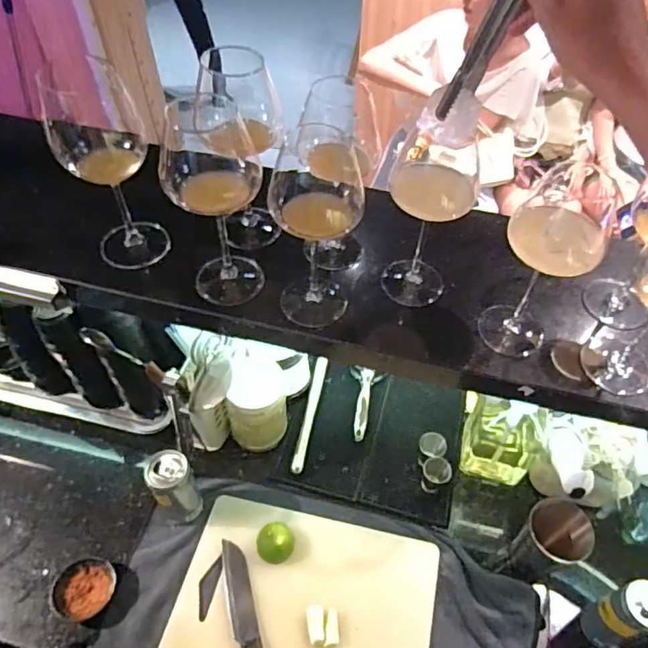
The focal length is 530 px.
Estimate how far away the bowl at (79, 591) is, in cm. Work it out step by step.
Edge pixels: (50, 591), (116, 591)
Physical span ≈ 8.9 cm
Span in pixels = 116 − 50 = 66 px
Distance from the camera = focal length × physical span / span in pixels = 530 × 8.9 / 66 = 71.5 cm
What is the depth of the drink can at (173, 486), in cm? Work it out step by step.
Edge pixels: (157, 453), (191, 522)
Physical span ≈ 10.9 cm
Span in pixels = √((191 − 157)² + (522 − 453)²) = 77 px
Distance from the camera = focal length × physical span / span in pixels = 530 × 10.9 / 77 = 75.0 cm
